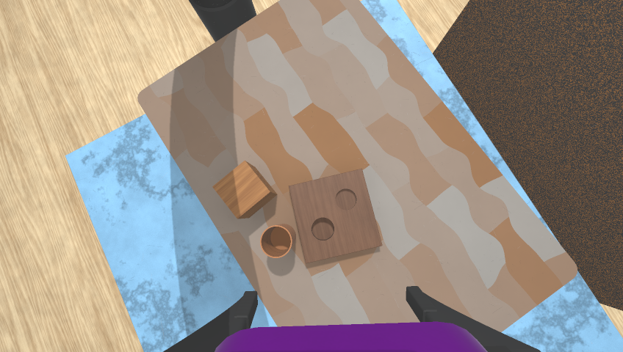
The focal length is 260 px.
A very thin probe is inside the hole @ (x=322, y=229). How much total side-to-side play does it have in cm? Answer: Approx. 2.9 cm
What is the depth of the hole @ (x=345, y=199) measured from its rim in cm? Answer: Approx. 0.5 cm
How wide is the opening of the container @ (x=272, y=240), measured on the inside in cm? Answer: Approx. 3.3 cm
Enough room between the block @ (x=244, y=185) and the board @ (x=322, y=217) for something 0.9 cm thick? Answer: Yep
